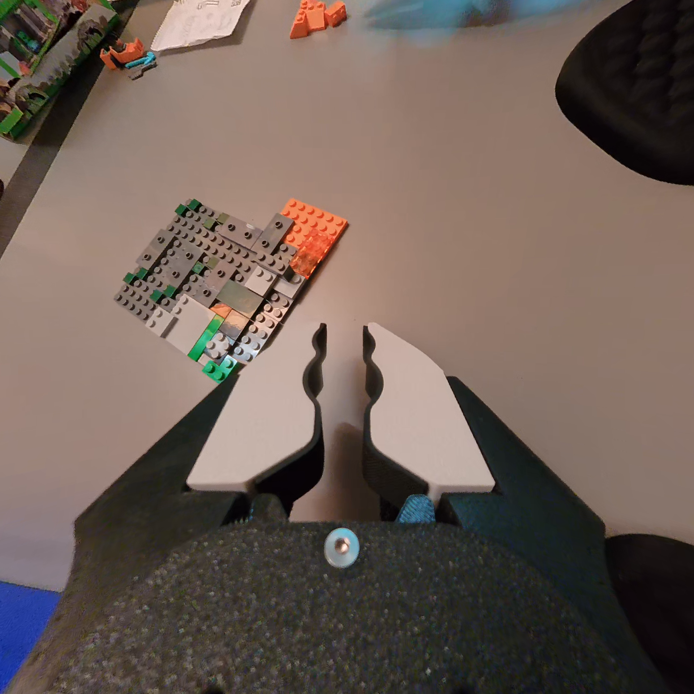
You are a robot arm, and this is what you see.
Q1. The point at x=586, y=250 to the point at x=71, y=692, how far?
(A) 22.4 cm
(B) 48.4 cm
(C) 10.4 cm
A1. A

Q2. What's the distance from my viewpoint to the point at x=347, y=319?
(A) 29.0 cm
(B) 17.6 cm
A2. B

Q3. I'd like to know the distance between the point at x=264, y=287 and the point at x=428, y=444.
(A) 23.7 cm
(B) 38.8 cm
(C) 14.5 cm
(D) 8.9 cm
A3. C

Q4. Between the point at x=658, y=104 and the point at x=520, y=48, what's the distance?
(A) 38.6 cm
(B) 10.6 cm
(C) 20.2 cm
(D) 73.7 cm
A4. B

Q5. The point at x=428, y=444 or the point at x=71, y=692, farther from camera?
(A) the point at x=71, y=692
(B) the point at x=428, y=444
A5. B

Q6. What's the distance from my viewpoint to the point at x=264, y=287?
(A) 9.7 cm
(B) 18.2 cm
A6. B

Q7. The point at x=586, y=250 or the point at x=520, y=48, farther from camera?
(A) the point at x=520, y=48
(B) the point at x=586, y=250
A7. A

